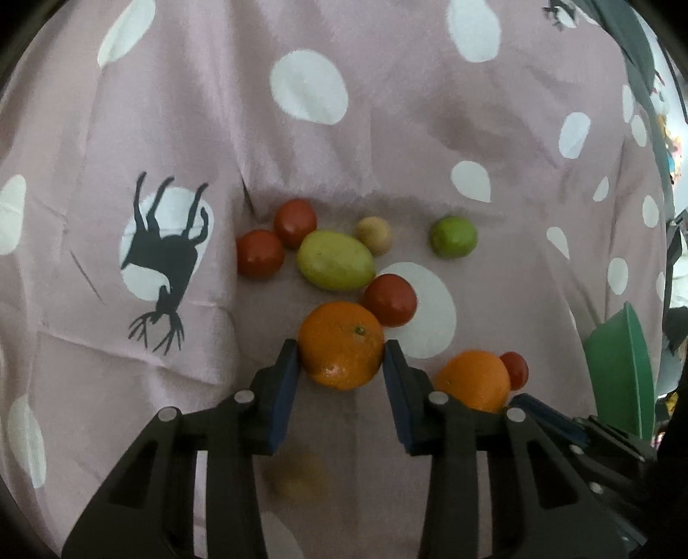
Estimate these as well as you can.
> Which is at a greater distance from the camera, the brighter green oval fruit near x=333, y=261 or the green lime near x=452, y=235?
The green lime is the farther one.
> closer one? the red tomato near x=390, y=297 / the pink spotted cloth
The red tomato.
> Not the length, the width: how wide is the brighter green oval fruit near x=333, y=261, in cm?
About 3.2 cm, judging by the image.
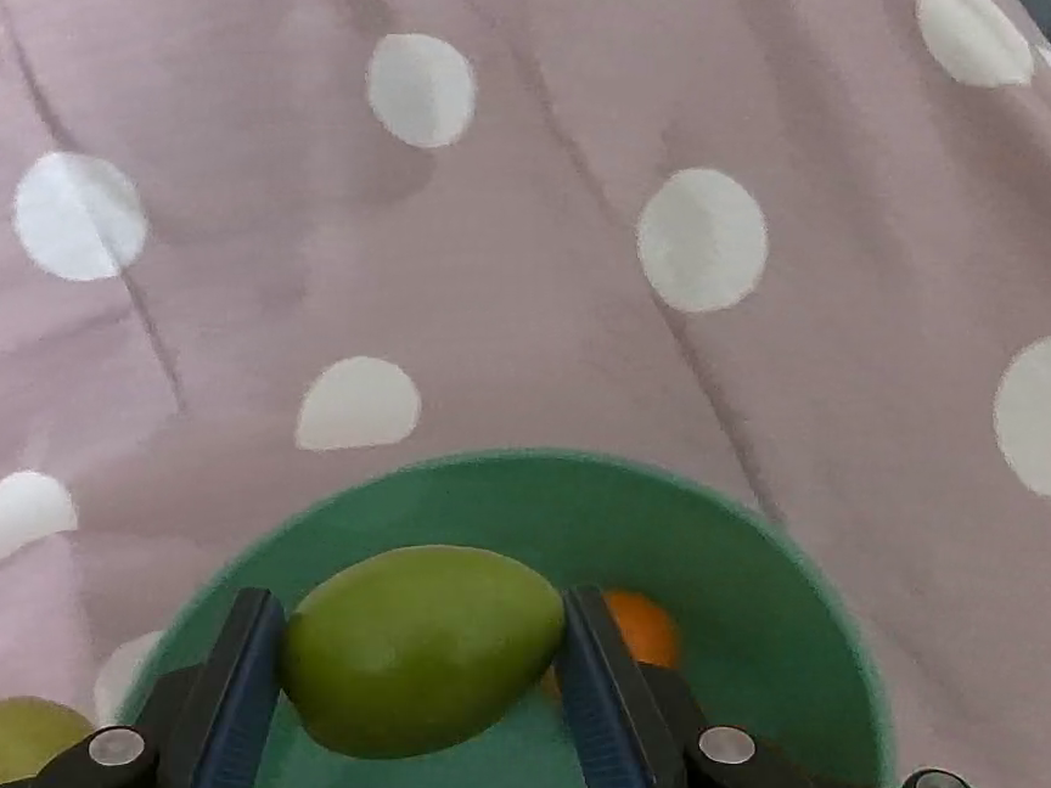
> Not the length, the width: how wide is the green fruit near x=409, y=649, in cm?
About 4.4 cm, judging by the image.
